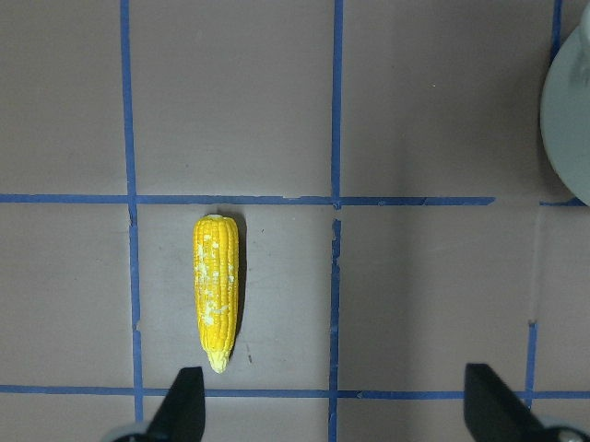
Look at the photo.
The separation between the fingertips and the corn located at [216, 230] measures 12.7 inches.
